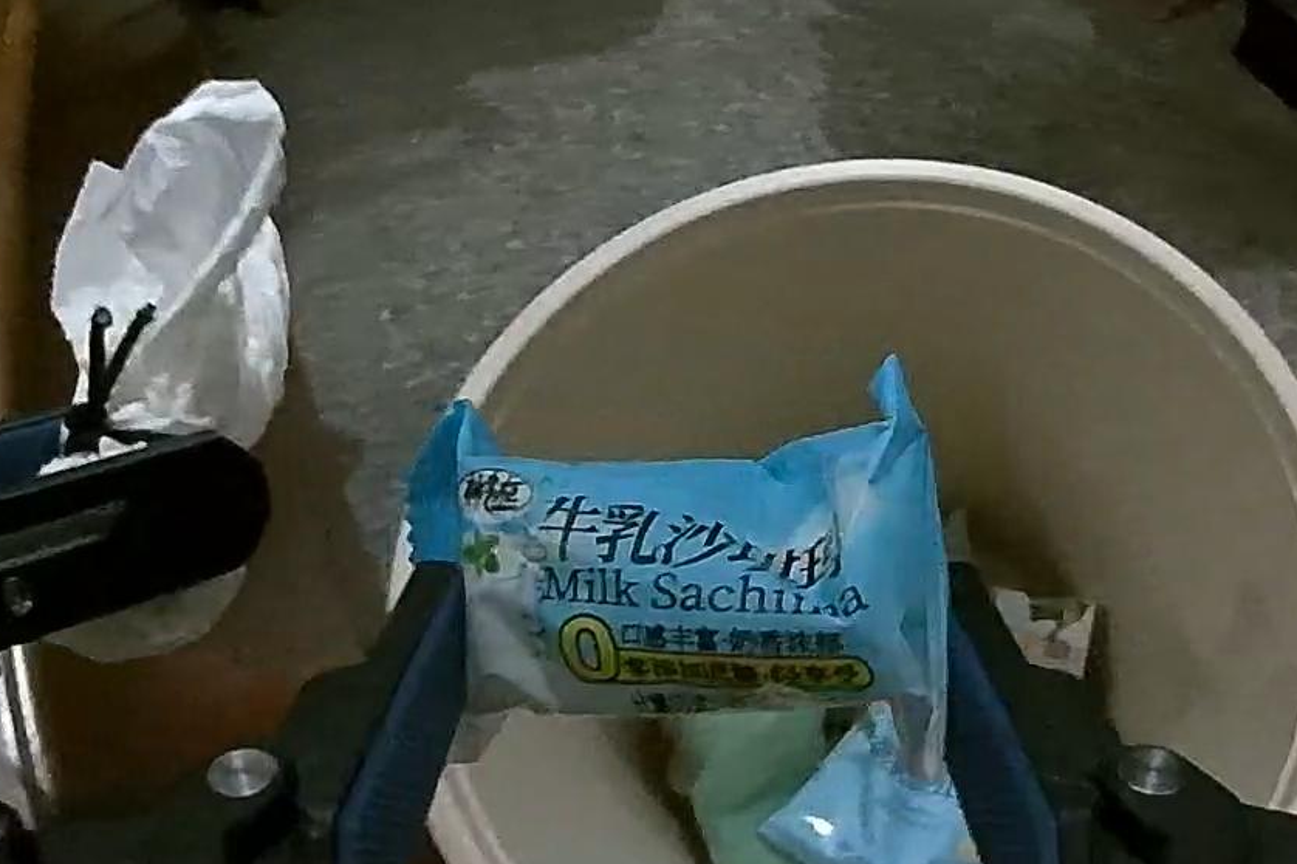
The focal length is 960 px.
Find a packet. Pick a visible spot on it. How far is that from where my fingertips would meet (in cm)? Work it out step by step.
Where the fingertips would meet: pixel (686, 603), depth ≈ 12.9 cm
Packet: pixel (787, 575), depth ≈ 9.8 cm
Forward = object depth - fingertip depth = 9.8 - 12.9 = -3.1 cm
Right of the fingertips ≈ 1.0 cm
Down from the fingertips ≈ -1.2 cm
Straight-line distance = √(forward² + right² + down²) = √((-3.1)² + 1.0² + (-1.2)²) = 3.5 cm
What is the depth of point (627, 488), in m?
0.110
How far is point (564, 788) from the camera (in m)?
0.275
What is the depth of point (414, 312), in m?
0.777
